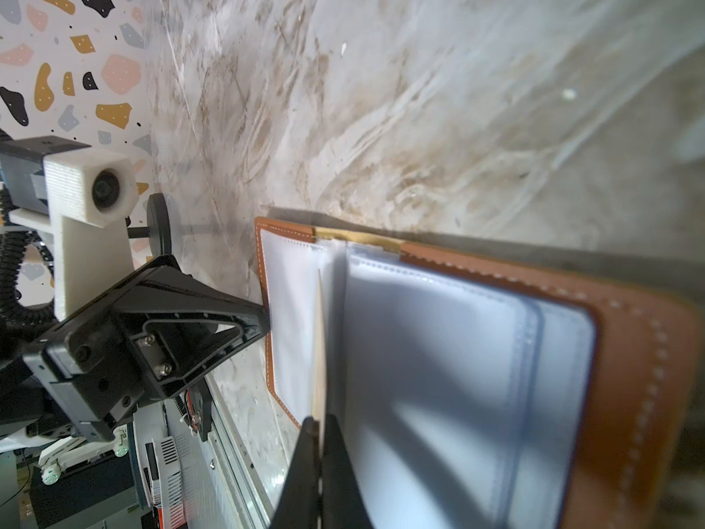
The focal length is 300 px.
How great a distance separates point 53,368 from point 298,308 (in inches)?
4.78

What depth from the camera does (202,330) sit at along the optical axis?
18.8 centimetres

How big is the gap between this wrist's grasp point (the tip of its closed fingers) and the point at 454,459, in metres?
0.04

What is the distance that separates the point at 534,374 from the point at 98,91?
0.68 m

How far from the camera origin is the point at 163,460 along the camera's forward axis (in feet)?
1.87

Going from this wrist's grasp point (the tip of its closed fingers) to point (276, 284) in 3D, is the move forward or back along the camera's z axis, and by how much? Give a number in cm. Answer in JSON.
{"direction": "forward", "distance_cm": 6.0}

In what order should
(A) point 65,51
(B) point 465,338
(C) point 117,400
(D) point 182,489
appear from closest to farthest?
(B) point 465,338 → (C) point 117,400 → (A) point 65,51 → (D) point 182,489

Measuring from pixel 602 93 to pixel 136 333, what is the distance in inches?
7.79

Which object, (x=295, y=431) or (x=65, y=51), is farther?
(x=65, y=51)

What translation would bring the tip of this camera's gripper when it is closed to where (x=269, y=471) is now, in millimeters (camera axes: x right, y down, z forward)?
(-49, 90, 115)

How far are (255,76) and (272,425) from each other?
0.20m

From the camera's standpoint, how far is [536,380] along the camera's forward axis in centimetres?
6.9

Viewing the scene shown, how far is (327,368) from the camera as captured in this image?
120mm

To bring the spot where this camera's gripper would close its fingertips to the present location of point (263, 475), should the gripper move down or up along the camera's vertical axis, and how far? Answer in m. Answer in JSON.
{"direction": "down", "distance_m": 0.099}

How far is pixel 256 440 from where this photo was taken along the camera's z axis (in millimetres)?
223

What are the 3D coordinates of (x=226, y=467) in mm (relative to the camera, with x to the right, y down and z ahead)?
(-132, 198, 298)

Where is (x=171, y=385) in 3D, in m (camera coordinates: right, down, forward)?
(-0.111, 0.069, 0.169)

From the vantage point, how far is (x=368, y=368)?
4.34 inches

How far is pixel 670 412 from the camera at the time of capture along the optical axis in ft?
0.18

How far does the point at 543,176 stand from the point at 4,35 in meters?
0.69

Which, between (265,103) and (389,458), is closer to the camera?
(389,458)

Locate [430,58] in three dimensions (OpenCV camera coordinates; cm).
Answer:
(2.1, -5.3, 8.3)

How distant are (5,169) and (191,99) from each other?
0.17 meters

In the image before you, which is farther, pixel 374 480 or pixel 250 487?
pixel 250 487

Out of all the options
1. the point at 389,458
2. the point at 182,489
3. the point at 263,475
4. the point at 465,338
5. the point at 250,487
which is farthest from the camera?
the point at 182,489

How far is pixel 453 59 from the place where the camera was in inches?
3.11

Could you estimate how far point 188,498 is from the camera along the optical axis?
1.771ft
